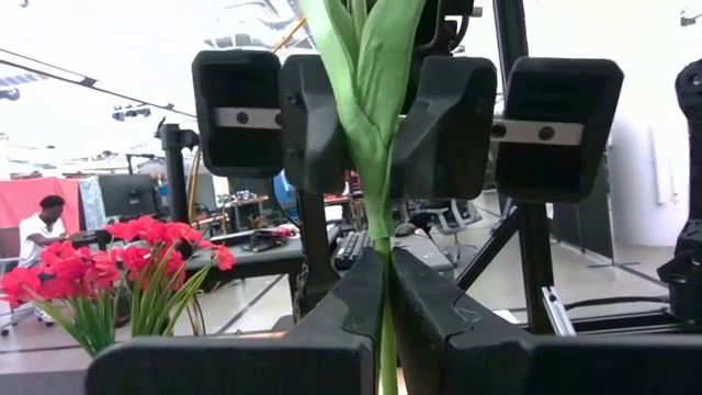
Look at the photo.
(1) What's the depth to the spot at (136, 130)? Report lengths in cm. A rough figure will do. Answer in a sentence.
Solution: The range from the camera to the spot at (136, 130) is 439 centimeters.
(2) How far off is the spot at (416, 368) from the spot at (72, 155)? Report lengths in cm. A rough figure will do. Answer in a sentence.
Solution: A straight line from the spot at (72, 155) to the spot at (416, 368) would be 536 centimeters long.
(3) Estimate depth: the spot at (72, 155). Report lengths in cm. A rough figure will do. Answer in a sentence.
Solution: From the lens, the spot at (72, 155) is about 420 centimeters away.
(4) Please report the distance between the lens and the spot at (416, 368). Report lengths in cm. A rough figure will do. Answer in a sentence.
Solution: From where the picture was taken, the spot at (416, 368) is about 8 centimeters away.
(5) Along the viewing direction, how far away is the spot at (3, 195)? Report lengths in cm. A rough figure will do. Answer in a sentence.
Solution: The image puts the spot at (3, 195) at a depth of 368 centimeters.
